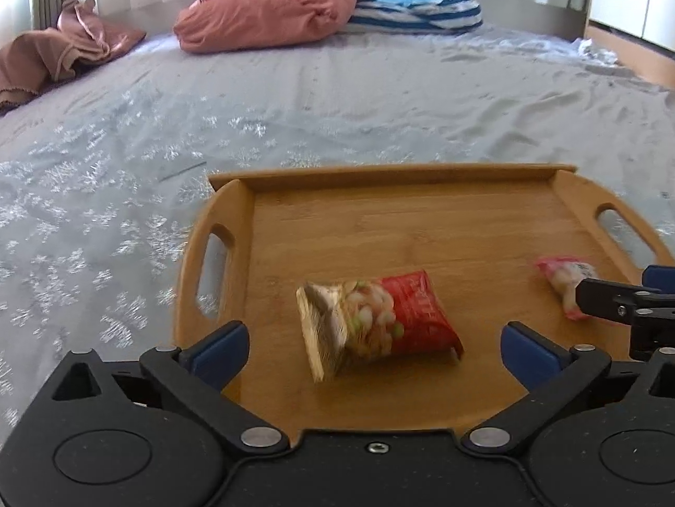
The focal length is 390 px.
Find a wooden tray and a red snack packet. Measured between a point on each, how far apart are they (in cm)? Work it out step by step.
Wooden tray: pixel (474, 224), depth ~ 31.5 cm
Red snack packet: pixel (352, 321), depth ~ 18.9 cm
Difference across the image ~ 10.3 cm
Depth difference = 31.5 - 18.9 = 12.6 cm
Distance = sqrt(difference across the image**2 + depth difference**2) = sqrt(10.3**2 + 12.6**2) = 16.3 cm
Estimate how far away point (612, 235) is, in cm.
30.9
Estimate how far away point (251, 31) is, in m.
0.828
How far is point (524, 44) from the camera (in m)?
1.086
